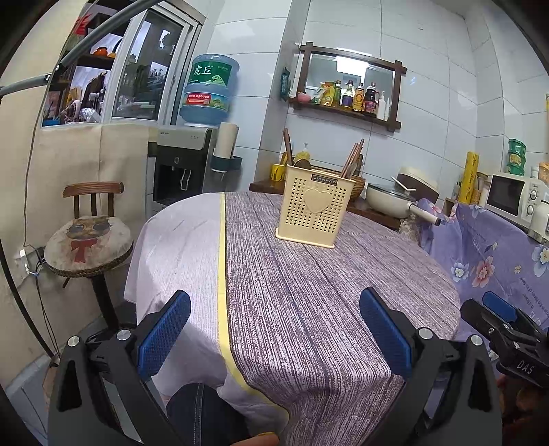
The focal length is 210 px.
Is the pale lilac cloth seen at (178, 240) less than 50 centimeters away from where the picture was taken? yes
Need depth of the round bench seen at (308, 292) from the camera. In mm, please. I'd estimate 288 millimeters.
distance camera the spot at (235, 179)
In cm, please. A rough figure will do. It's about 115 centimeters away.
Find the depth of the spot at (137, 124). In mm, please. It's about 758 millimeters away.
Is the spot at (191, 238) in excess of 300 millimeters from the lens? yes
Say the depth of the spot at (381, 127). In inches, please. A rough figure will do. I'd say 46 inches.
